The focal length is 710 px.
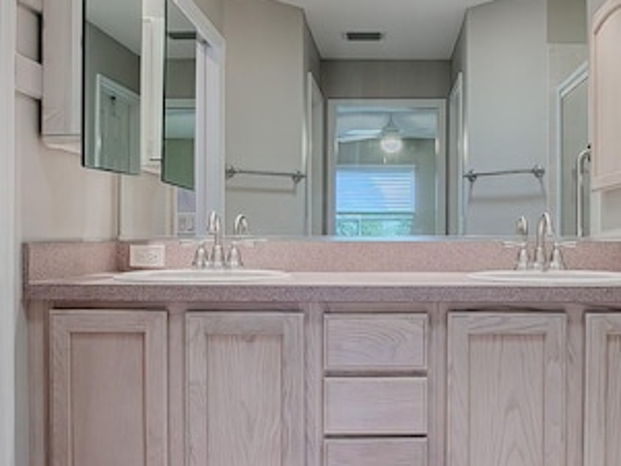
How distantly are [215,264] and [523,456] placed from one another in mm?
1123

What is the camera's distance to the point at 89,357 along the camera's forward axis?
5.90 feet

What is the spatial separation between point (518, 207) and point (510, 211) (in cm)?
3

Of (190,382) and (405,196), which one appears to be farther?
(405,196)

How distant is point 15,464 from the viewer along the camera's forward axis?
175cm

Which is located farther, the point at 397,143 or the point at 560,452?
the point at 397,143

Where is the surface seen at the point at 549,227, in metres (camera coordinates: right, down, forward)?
(0.76, -0.02, 2.19)

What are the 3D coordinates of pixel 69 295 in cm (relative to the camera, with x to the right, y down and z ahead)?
(-57, 15, 177)

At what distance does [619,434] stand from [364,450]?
63cm

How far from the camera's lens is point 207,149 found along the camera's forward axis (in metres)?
2.43

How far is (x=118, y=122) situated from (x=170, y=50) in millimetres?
414

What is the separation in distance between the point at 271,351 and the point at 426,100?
3.39ft

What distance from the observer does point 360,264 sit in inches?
92.1

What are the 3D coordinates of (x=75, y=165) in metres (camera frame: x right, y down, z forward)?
(-0.65, -0.19, 2.08)

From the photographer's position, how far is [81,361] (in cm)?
180

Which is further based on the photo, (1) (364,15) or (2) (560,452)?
(1) (364,15)

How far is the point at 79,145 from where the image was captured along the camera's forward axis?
2.03 metres

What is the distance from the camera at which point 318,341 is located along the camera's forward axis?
1743 mm

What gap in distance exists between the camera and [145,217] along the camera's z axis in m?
2.39

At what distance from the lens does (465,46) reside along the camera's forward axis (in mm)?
2318

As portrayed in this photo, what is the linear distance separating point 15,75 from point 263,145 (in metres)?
0.84
